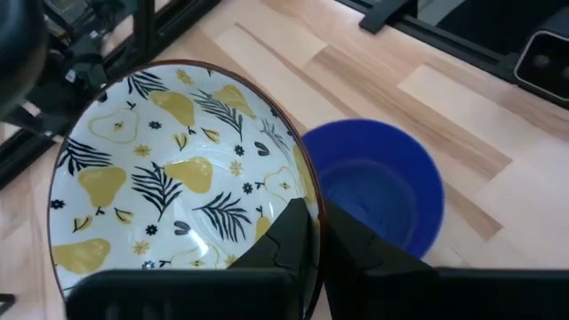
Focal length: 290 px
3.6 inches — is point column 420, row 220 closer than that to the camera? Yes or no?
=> no
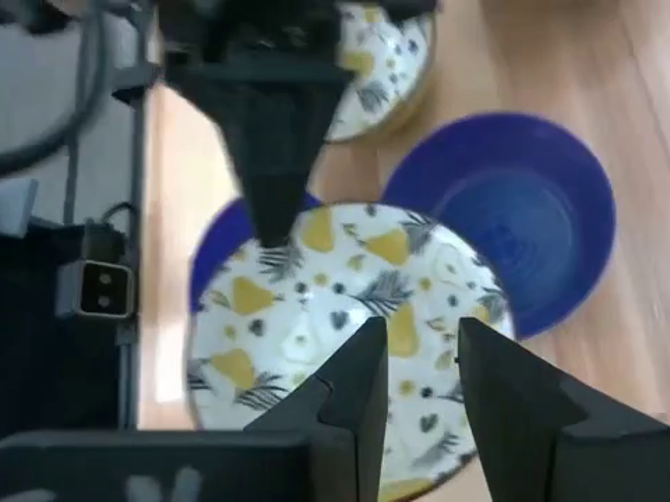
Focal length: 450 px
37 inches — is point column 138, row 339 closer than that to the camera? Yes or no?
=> yes
